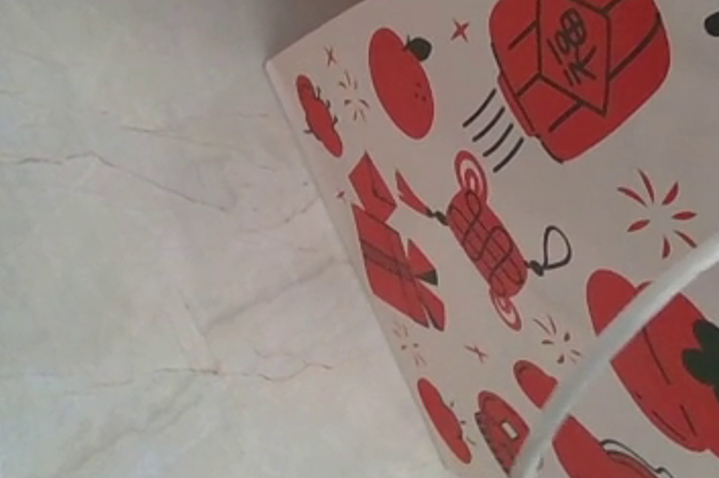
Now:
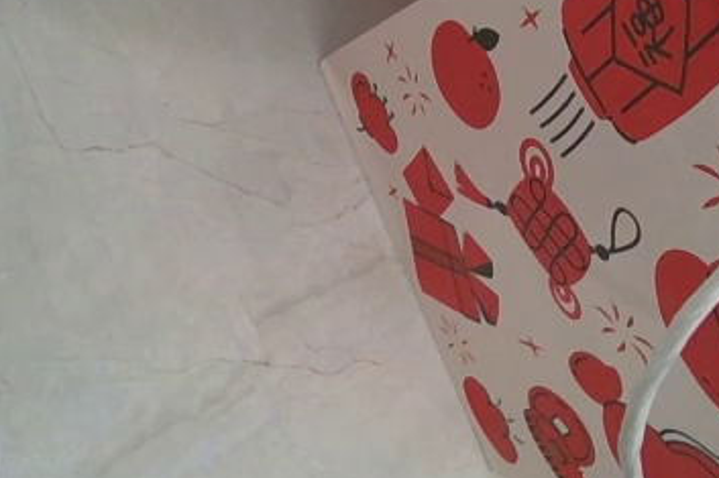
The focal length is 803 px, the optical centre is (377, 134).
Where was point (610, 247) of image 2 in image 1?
[543, 263]
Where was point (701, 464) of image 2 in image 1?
[640, 475]
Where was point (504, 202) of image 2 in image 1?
[443, 212]
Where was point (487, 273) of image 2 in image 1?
[432, 280]
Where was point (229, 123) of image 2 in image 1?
[171, 129]
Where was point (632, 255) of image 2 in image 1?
[564, 272]
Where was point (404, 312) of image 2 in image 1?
[355, 314]
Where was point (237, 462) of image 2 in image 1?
[186, 472]
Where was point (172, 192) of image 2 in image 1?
[113, 202]
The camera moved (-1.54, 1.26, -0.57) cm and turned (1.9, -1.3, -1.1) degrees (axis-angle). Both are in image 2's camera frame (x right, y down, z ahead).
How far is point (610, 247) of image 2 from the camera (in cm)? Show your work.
Same point in image 1: (543, 263)
Lens distortion: small
Corrected for the turn = (543, 263) rotated by (-1.9, 1.3, 1.1) degrees = (560, 295)
Disparity in x = 560 - 610 = -50 px
Pixels from centre = 560 - 377 = 183 px
Depth = (focal length × move right - pixels from centre × move ahead) / disparity = (803 × (-1.54) - 183 × (-0.57)) / (-50) = (-1236.62 - (-104.31)) / (-50) = -1132.31 / (-50) = 22.6 cm
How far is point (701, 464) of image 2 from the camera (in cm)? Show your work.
Same point in image 1: (640, 475)
Lens distortion: small
Corrected for the turn = (640, 475) rotated by (-1.9, 1.3, 1.1) degrees = (657, 515)
Disparity in y = 515 - 464 = 51 px
Pixels from centre = 515 - 134 = 381 px
Depth = (focal length × move down - pixels from centre × move ahead) / disparity = (803 × 1.26 - 381 × (-0.57)) / 51 = (1011.78 - (-217.17)) / 51 = 1228.95 / 51 = 24.1 cm
